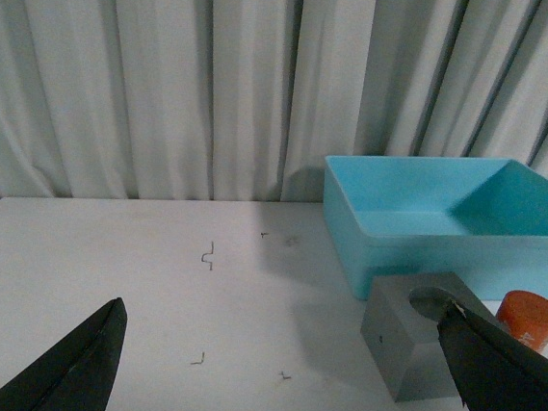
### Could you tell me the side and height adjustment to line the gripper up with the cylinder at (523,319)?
251 millimeters to the right and 182 millimeters down to line up with the cylinder at (523,319).

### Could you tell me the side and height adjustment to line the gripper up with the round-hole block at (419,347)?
141 millimeters to the right and 180 millimeters down to line up with the round-hole block at (419,347).

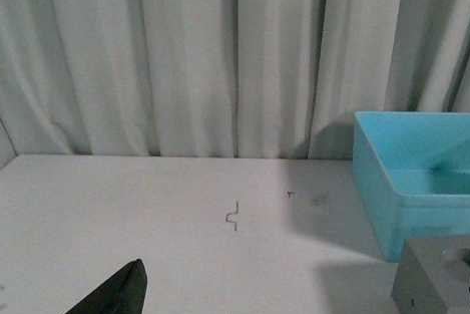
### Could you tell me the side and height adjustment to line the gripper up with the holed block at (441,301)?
136 millimeters to the right and 178 millimeters down to line up with the holed block at (441,301).

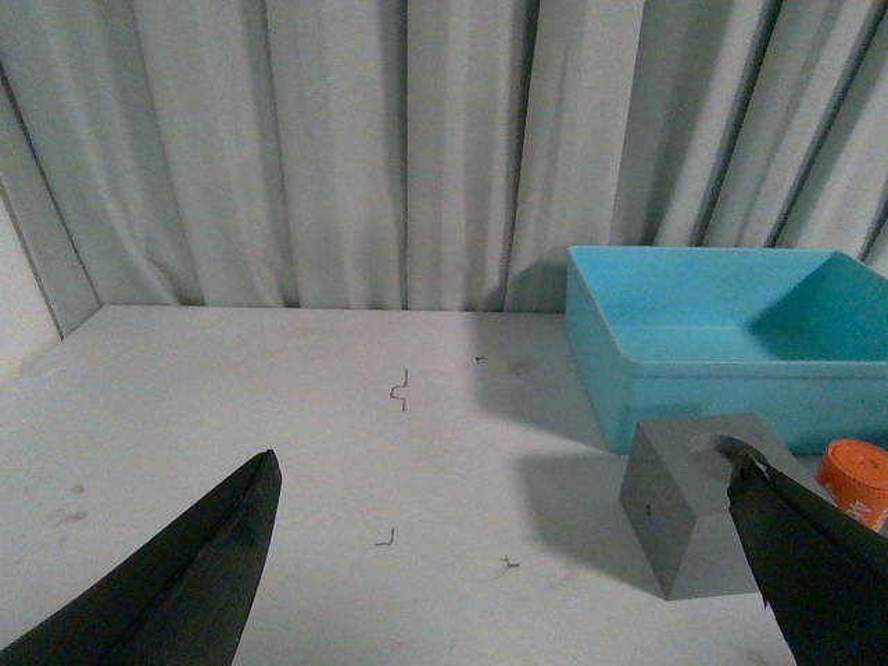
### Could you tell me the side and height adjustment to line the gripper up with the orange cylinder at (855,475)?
256 millimeters to the right and 181 millimeters down to line up with the orange cylinder at (855,475).

